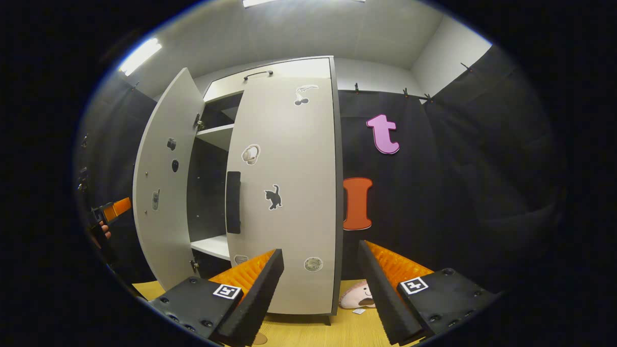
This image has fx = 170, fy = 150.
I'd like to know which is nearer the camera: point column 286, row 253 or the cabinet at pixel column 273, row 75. Point column 286, row 253.
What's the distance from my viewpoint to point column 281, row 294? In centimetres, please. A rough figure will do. 32 centimetres.
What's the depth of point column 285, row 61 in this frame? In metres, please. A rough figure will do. 0.49 metres.
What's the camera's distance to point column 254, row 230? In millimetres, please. 364 millimetres.
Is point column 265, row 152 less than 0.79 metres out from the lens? Yes.
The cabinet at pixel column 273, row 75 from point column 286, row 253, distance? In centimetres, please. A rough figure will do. 63 centimetres.
